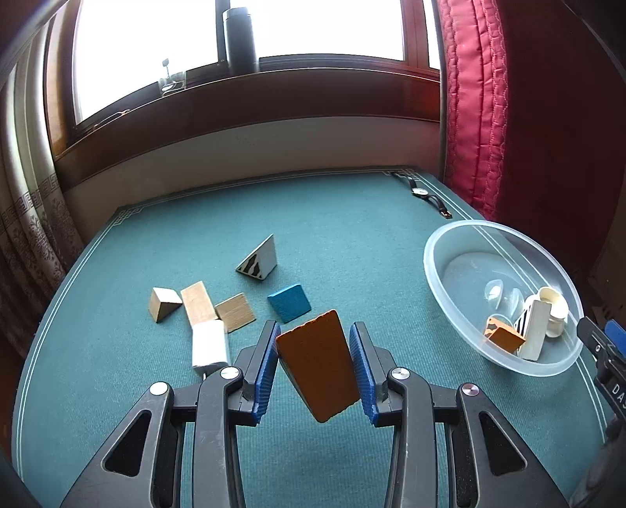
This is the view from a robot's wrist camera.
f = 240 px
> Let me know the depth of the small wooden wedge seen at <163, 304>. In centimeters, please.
The small wooden wedge seen at <163, 304> sits about 21.4 centimeters away.
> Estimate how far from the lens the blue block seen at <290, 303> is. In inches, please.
Estimated at 8.6 inches.
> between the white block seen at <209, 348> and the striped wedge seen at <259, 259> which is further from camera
I think the striped wedge.
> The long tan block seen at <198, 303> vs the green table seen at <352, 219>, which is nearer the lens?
It looks like the long tan block is nearer.
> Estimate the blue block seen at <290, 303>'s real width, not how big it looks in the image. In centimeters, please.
Roughly 3.2 centimeters.
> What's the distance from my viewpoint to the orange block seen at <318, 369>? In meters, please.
Somewhere near 0.099 meters.
